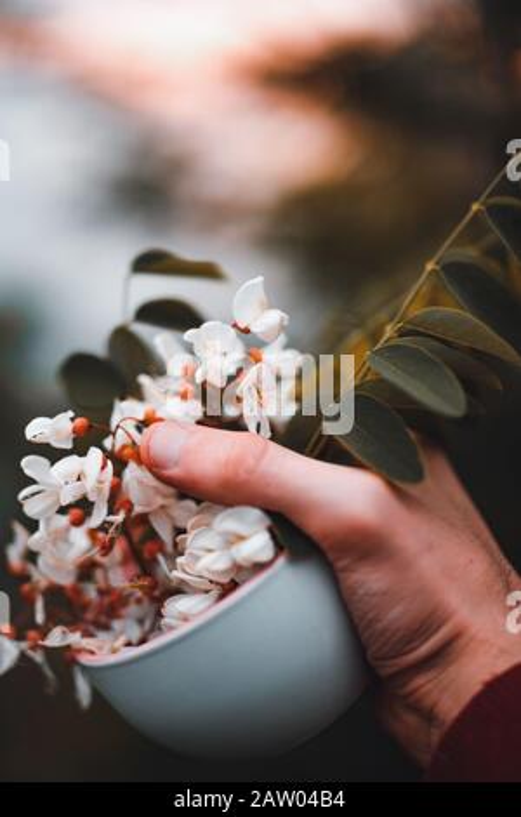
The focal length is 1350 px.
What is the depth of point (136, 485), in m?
0.461
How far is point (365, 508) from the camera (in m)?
0.435
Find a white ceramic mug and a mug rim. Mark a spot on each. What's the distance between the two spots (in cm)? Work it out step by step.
White ceramic mug: at (245, 668), depth ≈ 43.5 cm
Mug rim: at (188, 626), depth ≈ 43.4 cm
Gap across the image ≈ 2.3 cm
Depth gap = 43.5 − 43.4 = 0.1 cm
Distance = √(gap across the image² + depth gap²) = √(2.3² + 0.1²) = 2.3 cm
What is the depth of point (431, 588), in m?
0.450
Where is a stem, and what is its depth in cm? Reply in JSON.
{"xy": [410, 298], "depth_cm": 46.2}
